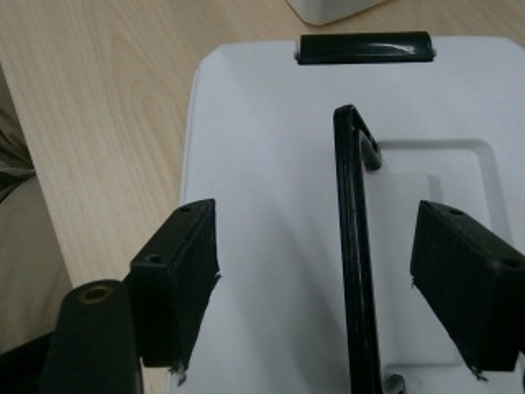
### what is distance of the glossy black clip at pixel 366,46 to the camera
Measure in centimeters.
Its depth is about 18 cm.

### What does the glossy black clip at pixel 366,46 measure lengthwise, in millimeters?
I'd guess 69 mm.

